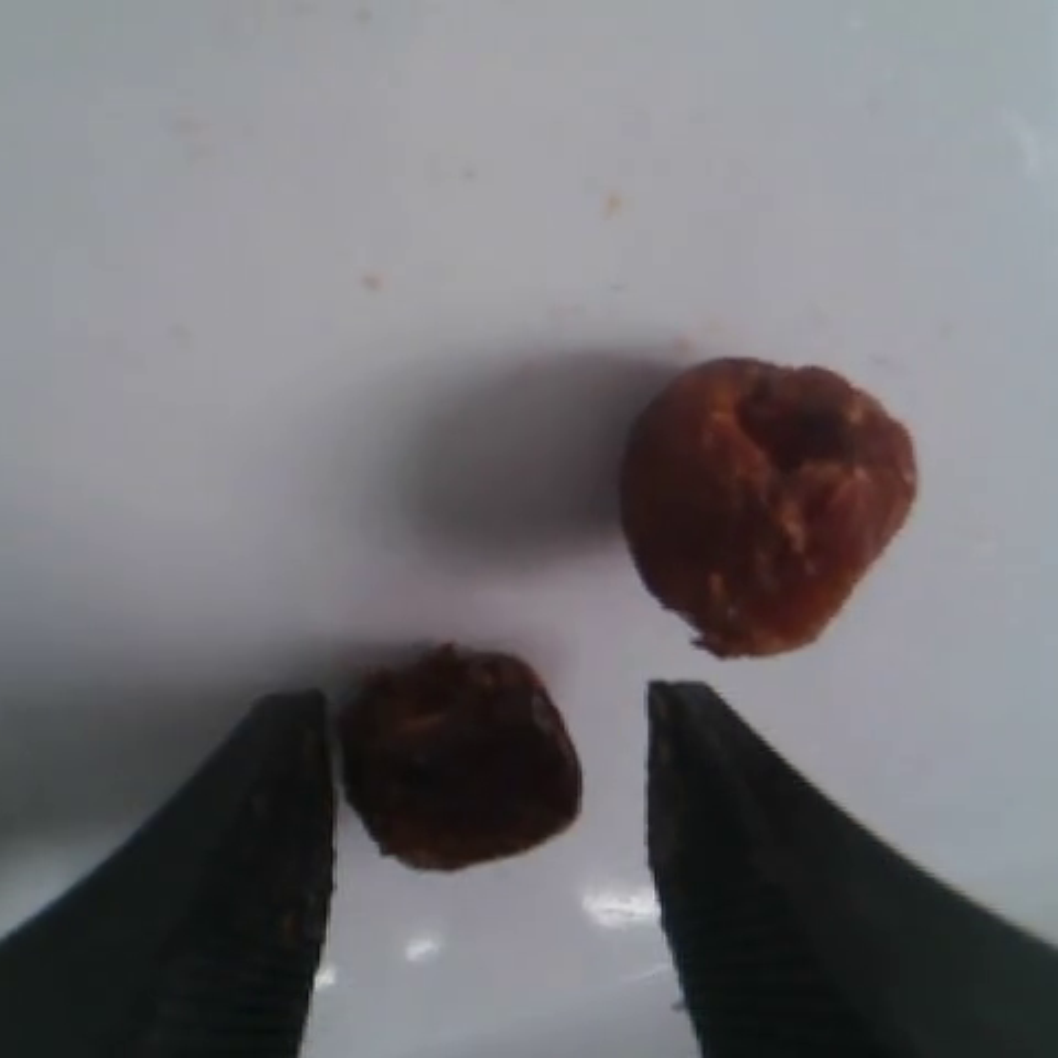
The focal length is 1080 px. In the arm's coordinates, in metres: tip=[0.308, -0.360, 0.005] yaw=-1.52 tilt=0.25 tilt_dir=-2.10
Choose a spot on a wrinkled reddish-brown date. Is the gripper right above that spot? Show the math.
Wrinkled reddish-brown date: at (768, 472)
Going straight down, the gripper lands at: (487, 768)
Gap right in the image: about 0.023 m
Gap up in the image: about 0.040 m
Image right, in the arm's axes = (cos(yaw), sin(yaw)) = (cos(-1.52), sin(-1.52)) = (0.051, -0.999)
Image up, in the arm's axes = (-sin(yaw), cos(yaw)) = (0.999, 0.051)
Move = gap right * image right + gap up * image up = 0.023 * (0.051, -0.999) + 0.040 * (0.999, 0.051) = (0.041, -0.021) m
Target = tip + move = (0.308, -0.360) + (0.041, -0.021) = (0.349, -0.381) m
Length of the move = sqrt(0.041^2 + (-0.021)^2) = 0.046 m
Lined up (within 0.02 m)? 0.046 >= 0.02, so no
